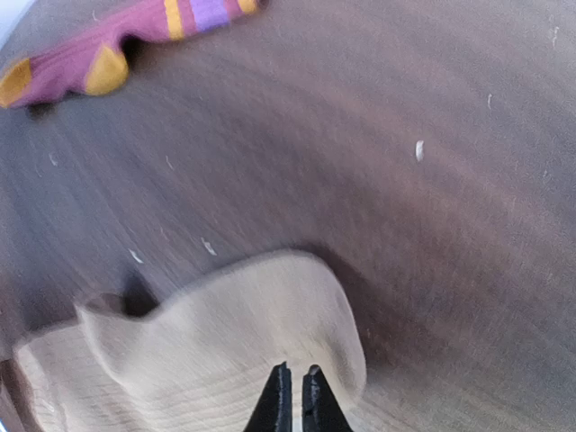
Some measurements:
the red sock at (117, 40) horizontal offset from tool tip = Left by 0.14 metres
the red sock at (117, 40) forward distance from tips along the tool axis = 0.16 metres
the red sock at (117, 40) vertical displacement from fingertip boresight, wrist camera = Up by 0.14 metres
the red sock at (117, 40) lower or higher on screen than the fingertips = Higher
